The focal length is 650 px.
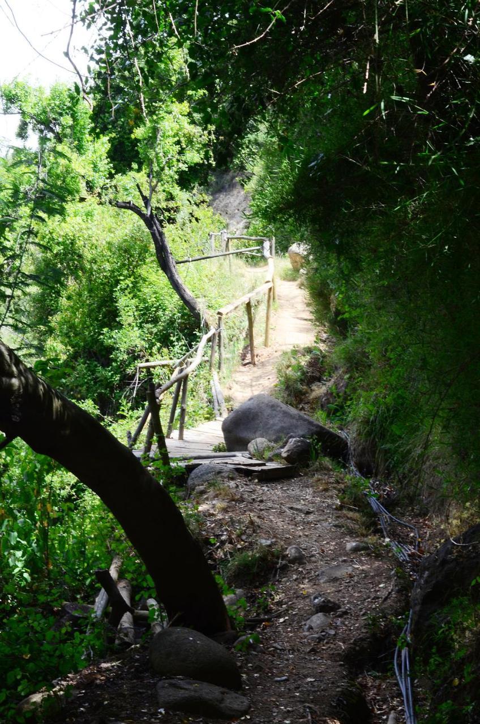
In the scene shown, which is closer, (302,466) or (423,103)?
(423,103)

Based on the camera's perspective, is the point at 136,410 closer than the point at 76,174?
Yes

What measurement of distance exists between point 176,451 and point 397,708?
17.2 feet

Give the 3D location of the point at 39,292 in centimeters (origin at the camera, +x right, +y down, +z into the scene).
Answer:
(-640, -223, 2059)

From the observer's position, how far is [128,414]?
12.5m

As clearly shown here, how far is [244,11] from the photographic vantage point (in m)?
3.03

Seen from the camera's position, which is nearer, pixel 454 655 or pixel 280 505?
pixel 454 655

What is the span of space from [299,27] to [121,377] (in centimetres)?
1498

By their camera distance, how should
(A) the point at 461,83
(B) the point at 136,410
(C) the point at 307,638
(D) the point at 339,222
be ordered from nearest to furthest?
(A) the point at 461,83 → (D) the point at 339,222 → (C) the point at 307,638 → (B) the point at 136,410

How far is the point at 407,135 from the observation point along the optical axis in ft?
9.99

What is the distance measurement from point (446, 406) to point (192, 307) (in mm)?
12627

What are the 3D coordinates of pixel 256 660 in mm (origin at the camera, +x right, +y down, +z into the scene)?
(100, 1782, 3852)

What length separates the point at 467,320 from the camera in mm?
2869

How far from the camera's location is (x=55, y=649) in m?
3.60

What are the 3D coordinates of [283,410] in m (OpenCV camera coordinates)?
(0.57, 0.64, 8.43)

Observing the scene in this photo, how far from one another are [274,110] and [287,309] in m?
13.8

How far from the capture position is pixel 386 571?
5023 millimetres

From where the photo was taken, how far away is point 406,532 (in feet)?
19.3

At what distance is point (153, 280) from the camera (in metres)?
17.5

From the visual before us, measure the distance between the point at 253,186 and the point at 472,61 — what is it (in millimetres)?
2487

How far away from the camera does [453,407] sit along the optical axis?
10.2 feet

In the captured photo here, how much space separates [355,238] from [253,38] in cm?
118

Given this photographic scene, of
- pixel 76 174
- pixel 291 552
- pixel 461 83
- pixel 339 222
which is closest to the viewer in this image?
pixel 461 83
